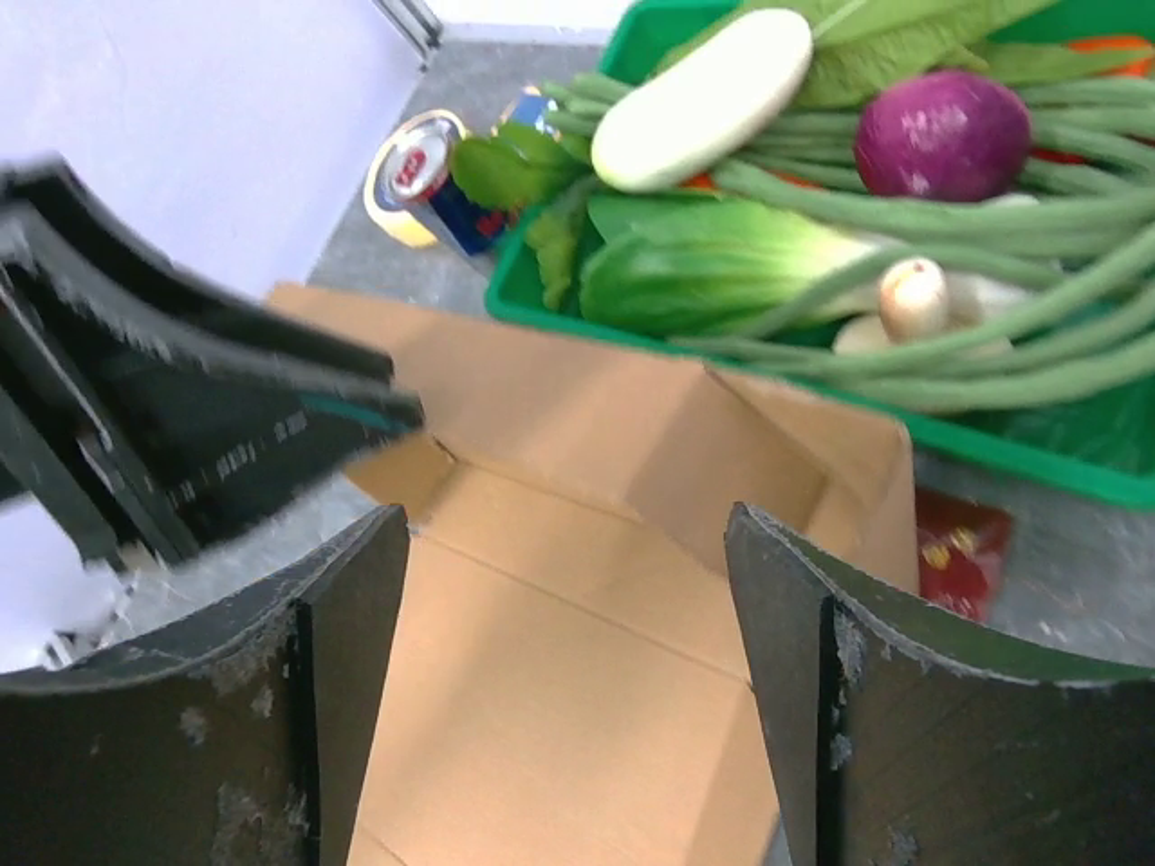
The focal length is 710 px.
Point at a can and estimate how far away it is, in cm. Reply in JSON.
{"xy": [415, 166], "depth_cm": 42.1}
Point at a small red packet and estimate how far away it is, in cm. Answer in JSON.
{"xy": [964, 536], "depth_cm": 33.3}
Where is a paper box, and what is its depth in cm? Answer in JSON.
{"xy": [567, 720], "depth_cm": 40.1}
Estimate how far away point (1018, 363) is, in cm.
27.7
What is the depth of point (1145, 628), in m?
0.291
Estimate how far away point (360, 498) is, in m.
0.547
